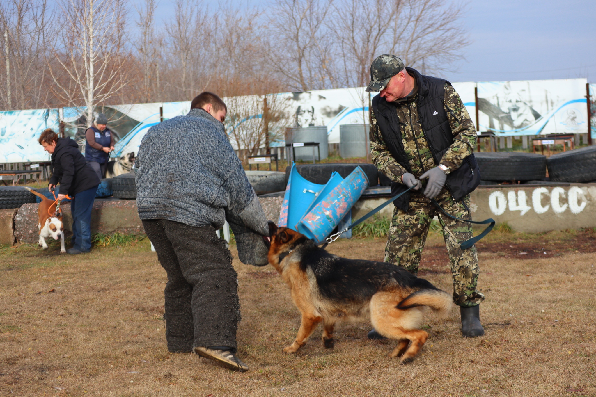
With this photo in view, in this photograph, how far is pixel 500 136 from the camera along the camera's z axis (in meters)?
16.5

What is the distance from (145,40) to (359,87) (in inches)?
822

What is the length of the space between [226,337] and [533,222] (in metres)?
6.32

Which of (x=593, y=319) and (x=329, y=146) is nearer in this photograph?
(x=593, y=319)

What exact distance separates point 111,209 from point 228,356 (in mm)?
5887

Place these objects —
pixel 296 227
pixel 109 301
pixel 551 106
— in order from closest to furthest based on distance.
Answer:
pixel 109 301 < pixel 296 227 < pixel 551 106

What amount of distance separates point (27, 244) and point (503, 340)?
7.57m

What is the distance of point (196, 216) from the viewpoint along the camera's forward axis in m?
3.14

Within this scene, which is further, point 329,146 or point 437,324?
point 329,146

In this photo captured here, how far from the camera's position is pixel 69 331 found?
4215 mm

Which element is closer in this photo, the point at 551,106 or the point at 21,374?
the point at 21,374

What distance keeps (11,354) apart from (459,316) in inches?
141

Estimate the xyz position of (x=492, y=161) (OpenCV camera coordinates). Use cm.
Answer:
(337, -64, 855)

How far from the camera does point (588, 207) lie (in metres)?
7.74

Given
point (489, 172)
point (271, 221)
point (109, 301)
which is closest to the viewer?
point (271, 221)

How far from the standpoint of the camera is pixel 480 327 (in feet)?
12.1

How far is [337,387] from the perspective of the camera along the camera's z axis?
2.95 m

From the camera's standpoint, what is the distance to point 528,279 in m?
5.31

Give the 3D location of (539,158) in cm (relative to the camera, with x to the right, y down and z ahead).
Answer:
(416, -68, 848)

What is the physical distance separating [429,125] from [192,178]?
176cm

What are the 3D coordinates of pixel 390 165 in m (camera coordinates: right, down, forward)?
(0.71, -0.26, 3.81)

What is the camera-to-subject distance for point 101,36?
52.8 feet

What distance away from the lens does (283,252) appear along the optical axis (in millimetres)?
3662
